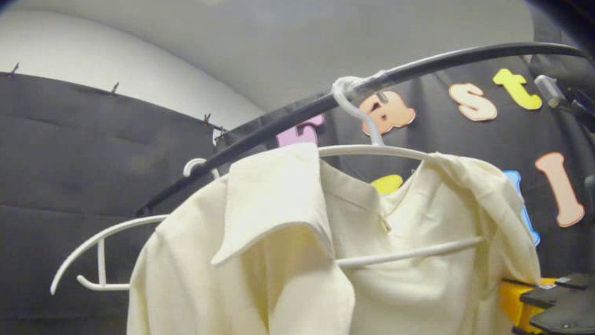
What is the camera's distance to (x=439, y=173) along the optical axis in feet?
0.69

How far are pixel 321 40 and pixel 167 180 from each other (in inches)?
80.94

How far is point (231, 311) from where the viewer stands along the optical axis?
11.4cm

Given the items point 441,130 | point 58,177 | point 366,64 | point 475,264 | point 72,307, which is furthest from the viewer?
point 366,64

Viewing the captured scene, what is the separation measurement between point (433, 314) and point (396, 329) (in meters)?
0.04

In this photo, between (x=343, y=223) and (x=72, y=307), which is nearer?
(x=343, y=223)

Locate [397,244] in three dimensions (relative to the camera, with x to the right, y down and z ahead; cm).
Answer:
(8.6, 6.9, 19.1)

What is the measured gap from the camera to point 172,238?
0.13 m

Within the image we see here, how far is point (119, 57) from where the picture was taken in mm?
1360

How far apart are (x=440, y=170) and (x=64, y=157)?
3.360 ft

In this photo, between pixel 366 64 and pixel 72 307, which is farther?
pixel 366 64

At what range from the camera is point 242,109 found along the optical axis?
247.2 centimetres

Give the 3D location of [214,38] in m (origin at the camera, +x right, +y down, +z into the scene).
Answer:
(-0.695, -1.421, 1.987)

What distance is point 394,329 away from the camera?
14.4 centimetres

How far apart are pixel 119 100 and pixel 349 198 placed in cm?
122.0

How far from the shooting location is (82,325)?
1.272ft

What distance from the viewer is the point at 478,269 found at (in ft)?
0.53

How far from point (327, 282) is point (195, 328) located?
0.08 m

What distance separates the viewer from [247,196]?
0.437 feet

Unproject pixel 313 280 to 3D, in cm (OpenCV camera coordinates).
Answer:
(0.8, 5.8, 10.4)

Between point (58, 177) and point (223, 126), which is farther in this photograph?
point (223, 126)

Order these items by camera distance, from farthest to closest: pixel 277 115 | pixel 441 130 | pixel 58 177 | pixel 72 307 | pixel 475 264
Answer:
1. pixel 277 115
2. pixel 441 130
3. pixel 58 177
4. pixel 72 307
5. pixel 475 264

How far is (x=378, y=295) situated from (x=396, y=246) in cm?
5.1
